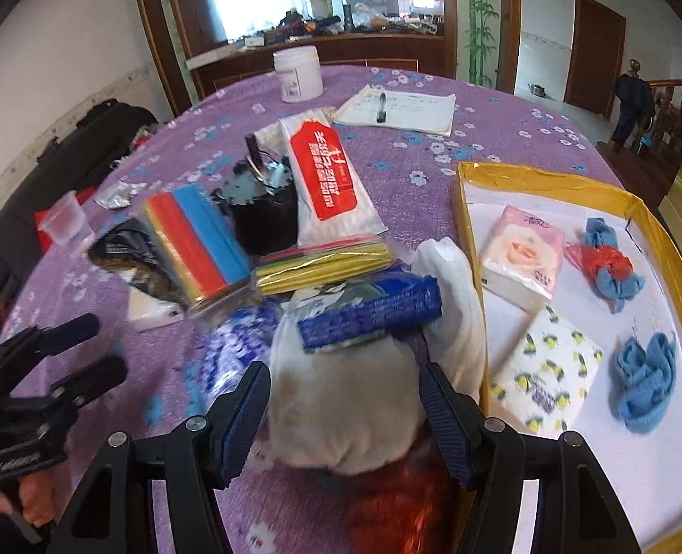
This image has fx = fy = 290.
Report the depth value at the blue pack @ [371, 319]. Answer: 135 millimeters.
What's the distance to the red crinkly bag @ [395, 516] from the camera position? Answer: 86 millimeters.
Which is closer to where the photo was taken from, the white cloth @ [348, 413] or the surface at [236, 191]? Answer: The white cloth @ [348, 413].
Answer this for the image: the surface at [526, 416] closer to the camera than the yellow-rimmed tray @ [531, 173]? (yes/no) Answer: Yes.
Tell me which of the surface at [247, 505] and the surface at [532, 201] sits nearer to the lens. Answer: The surface at [247, 505].
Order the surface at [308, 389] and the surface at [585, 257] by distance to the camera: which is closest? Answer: The surface at [308, 389].
